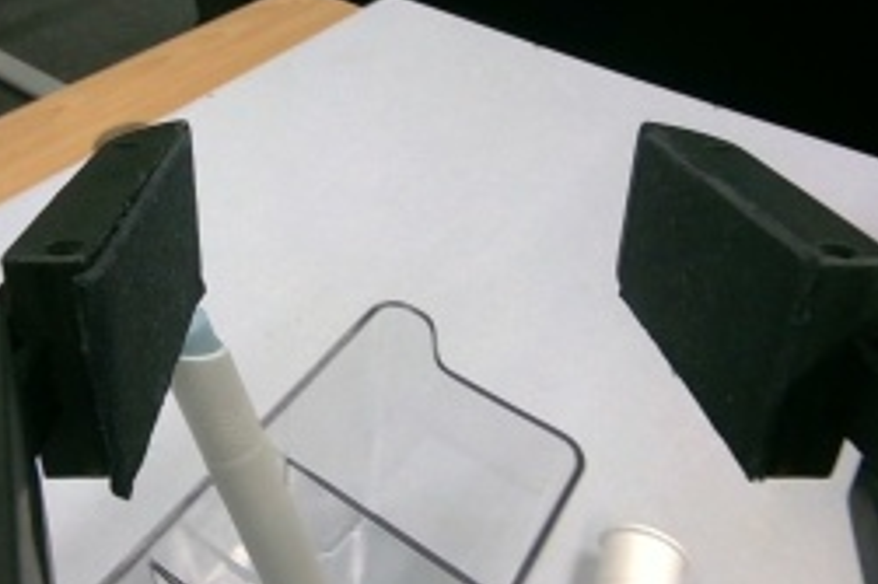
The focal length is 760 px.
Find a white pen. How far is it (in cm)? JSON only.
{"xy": [253, 491], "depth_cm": 14.9}
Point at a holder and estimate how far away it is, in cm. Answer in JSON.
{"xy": [456, 473], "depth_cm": 27.5}
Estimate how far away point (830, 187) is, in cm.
41.4
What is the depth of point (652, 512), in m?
0.27
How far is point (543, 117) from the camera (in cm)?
46.1
